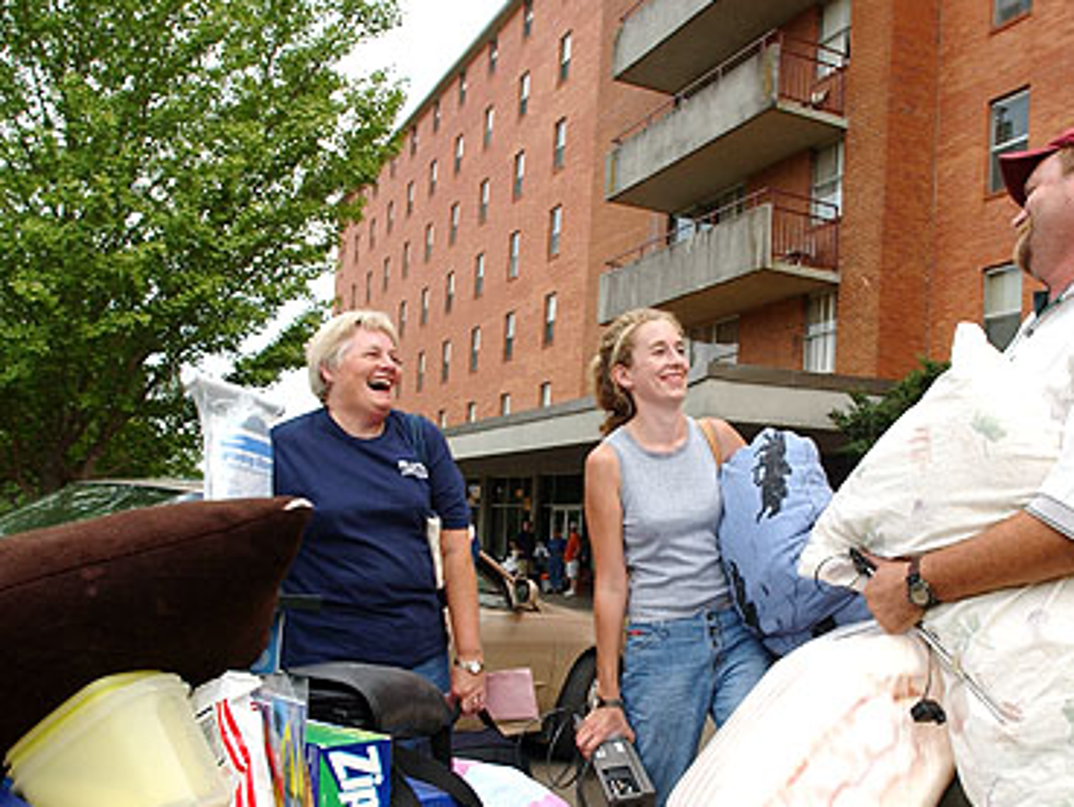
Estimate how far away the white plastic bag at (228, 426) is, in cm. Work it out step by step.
Endpoints: (209, 373), (209, 500)
Physical size ≈ 23.8 cm
Apparent size = 500 - 373 = 127 px
Focal length ≈ 1060 px
Distance from the camera = focal length * physical size / apparent size = 1060 * 23.8 / 127 = 198.6 cm
